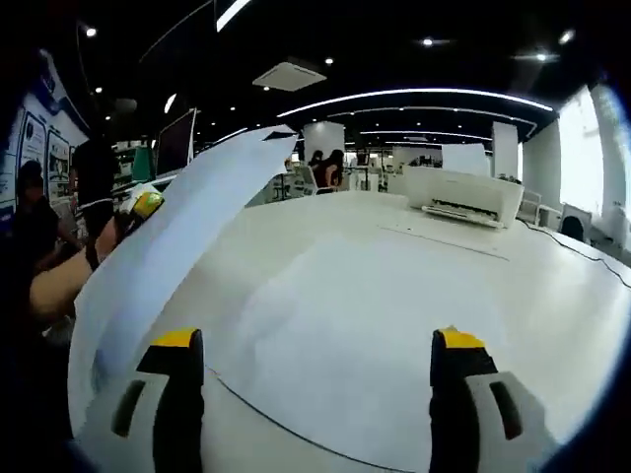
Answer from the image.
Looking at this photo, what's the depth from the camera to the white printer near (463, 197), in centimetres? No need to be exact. around 54 cm
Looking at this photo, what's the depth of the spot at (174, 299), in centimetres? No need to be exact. around 19 cm
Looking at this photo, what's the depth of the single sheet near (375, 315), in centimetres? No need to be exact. around 17 cm
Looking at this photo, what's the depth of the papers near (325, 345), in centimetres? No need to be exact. around 14 cm
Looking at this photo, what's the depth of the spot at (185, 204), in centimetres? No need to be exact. around 14 cm
